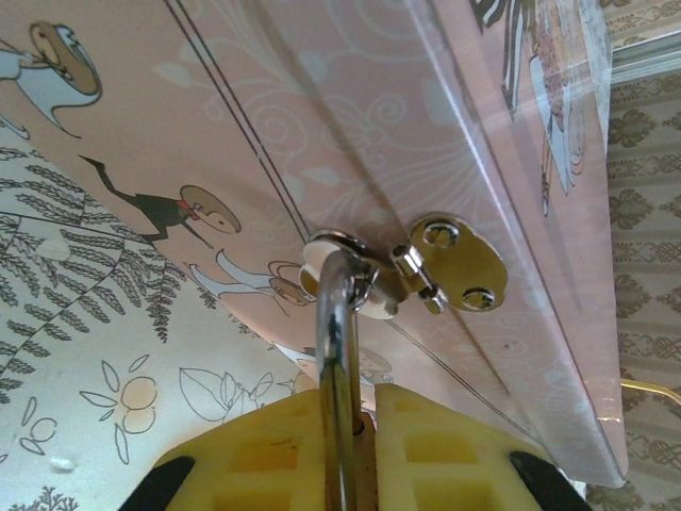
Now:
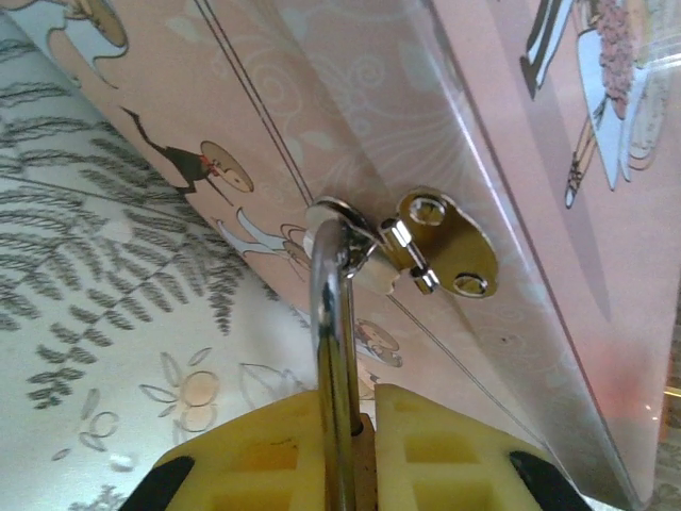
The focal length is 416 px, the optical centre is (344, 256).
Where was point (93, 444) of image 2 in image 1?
[32, 448]
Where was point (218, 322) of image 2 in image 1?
[157, 330]
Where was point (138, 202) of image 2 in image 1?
[74, 222]
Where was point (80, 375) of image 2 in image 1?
[18, 384]
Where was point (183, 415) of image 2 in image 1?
[124, 418]
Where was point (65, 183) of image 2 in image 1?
[1, 208]
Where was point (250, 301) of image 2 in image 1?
[188, 310]
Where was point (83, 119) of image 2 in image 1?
[17, 148]
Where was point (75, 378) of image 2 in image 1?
[13, 387]
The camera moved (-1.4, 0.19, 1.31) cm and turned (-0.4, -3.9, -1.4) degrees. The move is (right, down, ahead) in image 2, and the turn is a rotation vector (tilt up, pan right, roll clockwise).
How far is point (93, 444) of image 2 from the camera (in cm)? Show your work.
Match in image 1: (32, 448)
Lens distortion: small
With the camera's turn undone = (32, 448) rotated by (0.4, 3.9, 1.4) degrees = (71, 429)
Disparity in x = 71 - 93 = -22 px
Pixels from centre = 71 - 344 = -273 px
Depth = (focal length × move right - pixels from centre × move ahead) / disparity = (416 × (-1.4) - (-273) × 1.31) / (-22) = (-582.4 - (-357.63)) / (-22) = -224.77 / (-22) = 10.2 cm
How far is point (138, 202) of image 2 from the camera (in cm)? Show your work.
Match in image 1: (74, 222)
Lens distortion: small
With the camera's turn undone = (74, 222) rotated by (0.4, 3.9, 1.4) degrees = (113, 215)
Disparity in x = 113 - 138 = -25 px
Pixels from centre = 113 - 344 = -231 px
Depth = (focal length × move right - pixels from centre × move ahead) / disparity = (416 × (-1.4) - (-231) × 1.31) / (-25) = (-582.4 - (-302.61)) / (-25) = -279.79 / (-25) = 11.2 cm
